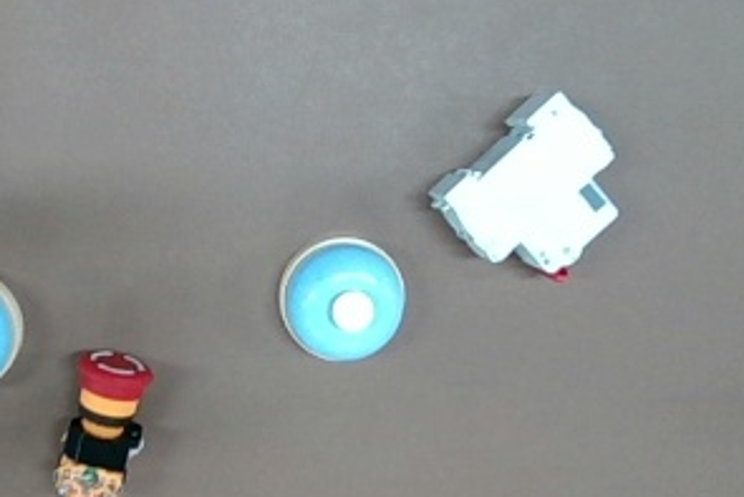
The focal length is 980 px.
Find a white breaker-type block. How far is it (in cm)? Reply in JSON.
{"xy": [533, 198], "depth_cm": 46.8}
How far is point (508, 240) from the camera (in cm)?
47.3
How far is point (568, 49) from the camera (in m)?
0.485
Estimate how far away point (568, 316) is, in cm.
51.9
